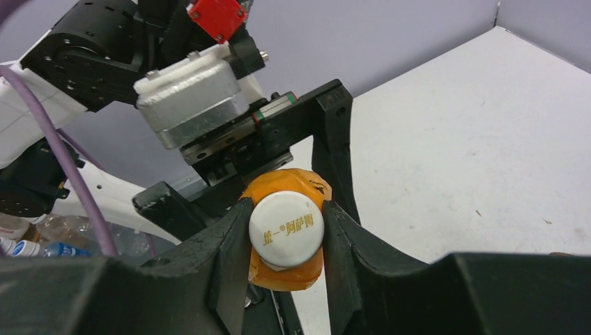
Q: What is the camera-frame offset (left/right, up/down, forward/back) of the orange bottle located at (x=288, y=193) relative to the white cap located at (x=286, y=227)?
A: right: 0.001 m; up: 0.013 m; forward: 0.004 m
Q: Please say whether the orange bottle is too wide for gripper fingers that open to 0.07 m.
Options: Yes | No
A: No
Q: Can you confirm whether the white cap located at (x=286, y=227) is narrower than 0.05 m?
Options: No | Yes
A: Yes
